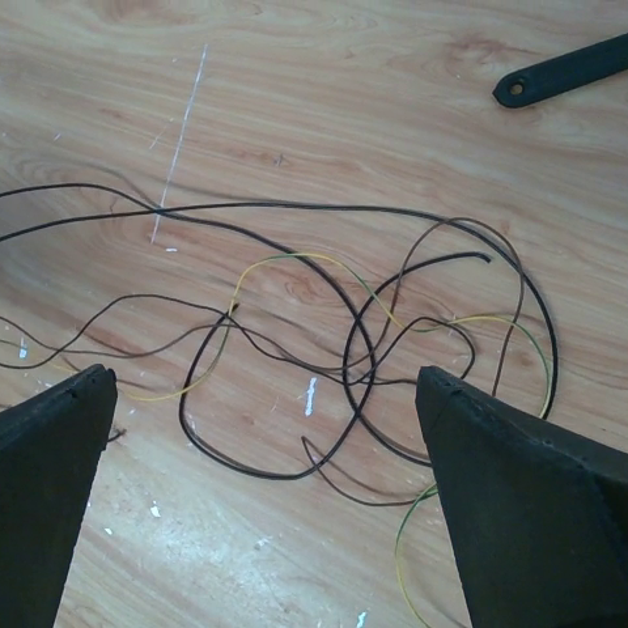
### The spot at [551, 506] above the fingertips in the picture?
No.

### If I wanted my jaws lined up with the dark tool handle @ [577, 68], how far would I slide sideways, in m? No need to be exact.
Just about 0.20 meters right.

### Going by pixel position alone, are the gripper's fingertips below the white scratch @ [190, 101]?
Yes.

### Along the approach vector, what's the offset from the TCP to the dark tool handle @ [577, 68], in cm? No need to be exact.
24 centimeters forward.

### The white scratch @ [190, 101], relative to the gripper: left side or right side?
Left, that's it.

